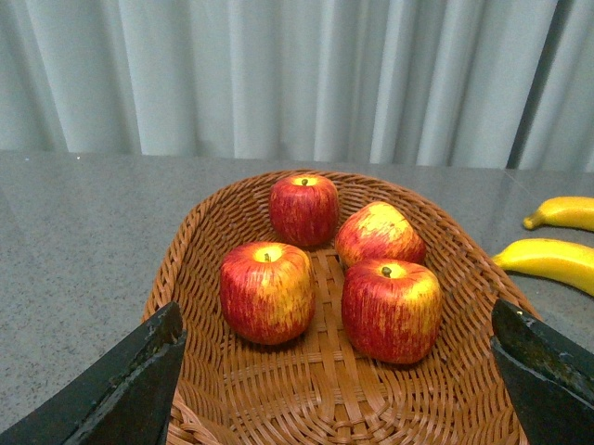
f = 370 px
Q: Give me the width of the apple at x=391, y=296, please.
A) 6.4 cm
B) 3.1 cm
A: A)
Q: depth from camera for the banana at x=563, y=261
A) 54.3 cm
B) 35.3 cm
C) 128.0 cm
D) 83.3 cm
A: B)
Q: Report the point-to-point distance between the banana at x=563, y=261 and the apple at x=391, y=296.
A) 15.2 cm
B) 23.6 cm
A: B)
